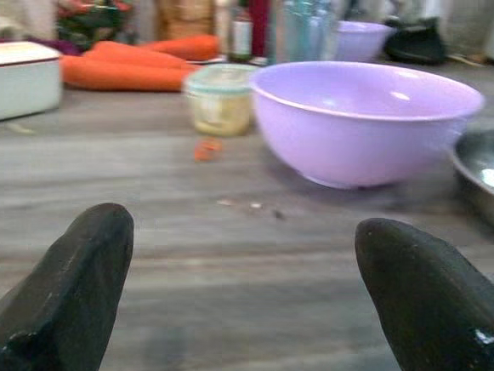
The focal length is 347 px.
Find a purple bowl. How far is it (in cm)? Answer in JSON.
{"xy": [358, 118], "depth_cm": 17.7}
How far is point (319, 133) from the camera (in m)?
0.196
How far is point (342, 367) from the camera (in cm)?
13.2
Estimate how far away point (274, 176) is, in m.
0.259
